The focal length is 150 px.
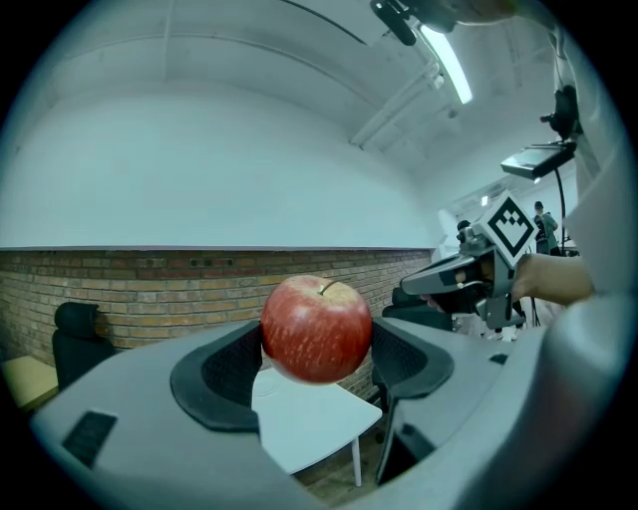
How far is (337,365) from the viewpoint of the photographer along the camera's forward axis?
6.6cm

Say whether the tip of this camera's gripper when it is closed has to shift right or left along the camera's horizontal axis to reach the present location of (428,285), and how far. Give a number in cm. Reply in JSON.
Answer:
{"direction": "right", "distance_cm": 14.0}

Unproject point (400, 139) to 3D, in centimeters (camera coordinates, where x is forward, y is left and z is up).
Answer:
(189.1, -131.5, 181.2)

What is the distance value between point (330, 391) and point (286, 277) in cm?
64.1

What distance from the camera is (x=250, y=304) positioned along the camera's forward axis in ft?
2.468

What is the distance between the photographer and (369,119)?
61.94 inches

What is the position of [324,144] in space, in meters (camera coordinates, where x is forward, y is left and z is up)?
(1.277, -0.064, 1.053)

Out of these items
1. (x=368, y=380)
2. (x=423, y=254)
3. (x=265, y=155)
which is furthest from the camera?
(x=423, y=254)

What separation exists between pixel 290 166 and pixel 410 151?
8.147ft

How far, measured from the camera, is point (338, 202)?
1131 millimetres

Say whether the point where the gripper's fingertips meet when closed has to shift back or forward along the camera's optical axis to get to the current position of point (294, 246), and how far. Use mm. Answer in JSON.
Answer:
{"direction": "forward", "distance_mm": 722}

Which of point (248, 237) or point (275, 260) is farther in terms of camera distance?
point (275, 260)

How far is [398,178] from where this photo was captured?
6.821ft

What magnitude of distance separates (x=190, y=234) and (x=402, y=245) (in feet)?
5.819

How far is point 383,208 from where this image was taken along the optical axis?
4.909 ft

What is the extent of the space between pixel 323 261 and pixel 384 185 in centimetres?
134.3

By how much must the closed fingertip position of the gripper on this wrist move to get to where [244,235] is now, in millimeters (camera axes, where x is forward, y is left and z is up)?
(586, 368, 139)

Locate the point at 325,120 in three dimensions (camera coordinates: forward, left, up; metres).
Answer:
(1.471, -0.091, 1.617)

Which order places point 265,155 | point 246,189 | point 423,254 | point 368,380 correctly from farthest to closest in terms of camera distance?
1. point 423,254
2. point 368,380
3. point 265,155
4. point 246,189

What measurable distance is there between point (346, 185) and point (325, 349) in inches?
54.14

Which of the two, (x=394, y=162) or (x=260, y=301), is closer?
(x=260, y=301)

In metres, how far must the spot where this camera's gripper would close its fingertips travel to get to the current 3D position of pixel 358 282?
1.163

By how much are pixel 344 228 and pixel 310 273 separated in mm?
410

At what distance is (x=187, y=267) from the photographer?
24.58 inches

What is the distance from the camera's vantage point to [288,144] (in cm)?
102.7

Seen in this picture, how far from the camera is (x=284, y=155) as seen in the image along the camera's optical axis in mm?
971
